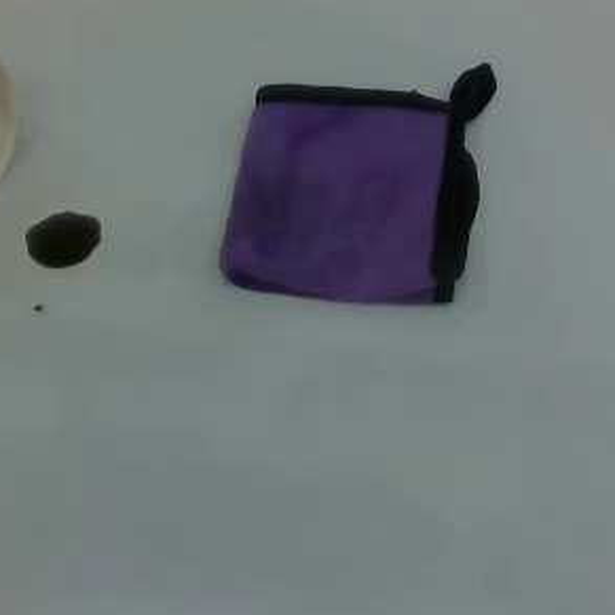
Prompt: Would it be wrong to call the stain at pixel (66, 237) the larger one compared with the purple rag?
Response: yes

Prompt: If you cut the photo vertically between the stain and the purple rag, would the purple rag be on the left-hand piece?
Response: no

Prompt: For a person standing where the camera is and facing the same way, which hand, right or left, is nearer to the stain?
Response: left

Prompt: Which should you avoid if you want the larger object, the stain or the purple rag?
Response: the stain

